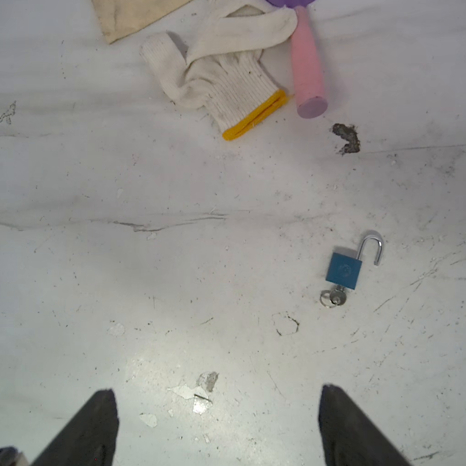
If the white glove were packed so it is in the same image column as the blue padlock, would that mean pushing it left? No
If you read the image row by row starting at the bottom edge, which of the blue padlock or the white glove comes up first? The blue padlock
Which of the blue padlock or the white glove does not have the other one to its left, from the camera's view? The white glove
